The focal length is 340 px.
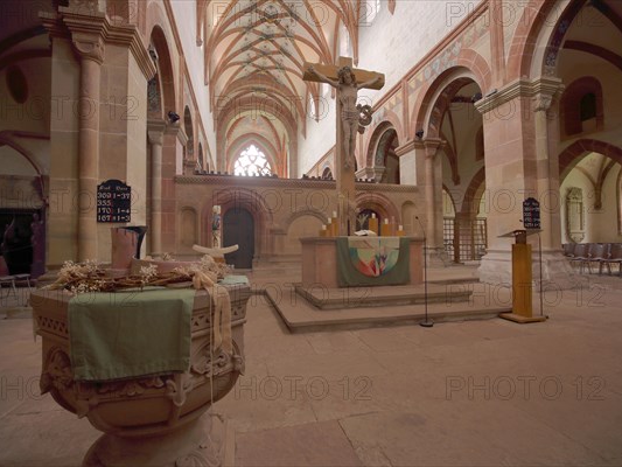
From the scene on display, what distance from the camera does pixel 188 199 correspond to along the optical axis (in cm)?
988

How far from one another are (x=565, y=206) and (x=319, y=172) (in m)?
13.5

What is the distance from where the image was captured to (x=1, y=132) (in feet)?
32.8

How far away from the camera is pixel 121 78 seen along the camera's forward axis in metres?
5.54

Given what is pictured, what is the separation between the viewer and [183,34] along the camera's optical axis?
1121cm

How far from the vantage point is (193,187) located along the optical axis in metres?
9.95

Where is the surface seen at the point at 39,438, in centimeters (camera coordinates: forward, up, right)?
(204, -117, -155)

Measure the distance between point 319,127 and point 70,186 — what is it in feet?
62.0

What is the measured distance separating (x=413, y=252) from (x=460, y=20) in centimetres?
704

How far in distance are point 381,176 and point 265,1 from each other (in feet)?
38.6

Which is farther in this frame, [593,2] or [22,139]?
[22,139]

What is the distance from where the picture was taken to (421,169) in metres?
11.6

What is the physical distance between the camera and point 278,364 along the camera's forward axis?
3.05 meters

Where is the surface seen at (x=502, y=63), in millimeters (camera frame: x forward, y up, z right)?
(7468, 3775, 4260)

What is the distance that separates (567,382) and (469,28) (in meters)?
9.15

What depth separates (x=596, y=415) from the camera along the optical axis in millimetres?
2084

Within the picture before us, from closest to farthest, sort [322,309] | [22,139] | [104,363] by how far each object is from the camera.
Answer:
[104,363]
[322,309]
[22,139]

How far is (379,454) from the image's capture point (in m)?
1.77

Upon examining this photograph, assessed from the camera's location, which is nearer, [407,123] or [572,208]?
[407,123]

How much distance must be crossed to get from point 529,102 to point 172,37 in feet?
29.5

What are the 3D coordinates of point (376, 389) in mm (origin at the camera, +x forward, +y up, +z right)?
(2509, -1144, 482)

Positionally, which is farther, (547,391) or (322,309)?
(322,309)

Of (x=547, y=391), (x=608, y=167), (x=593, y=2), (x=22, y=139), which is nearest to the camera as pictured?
(x=547, y=391)
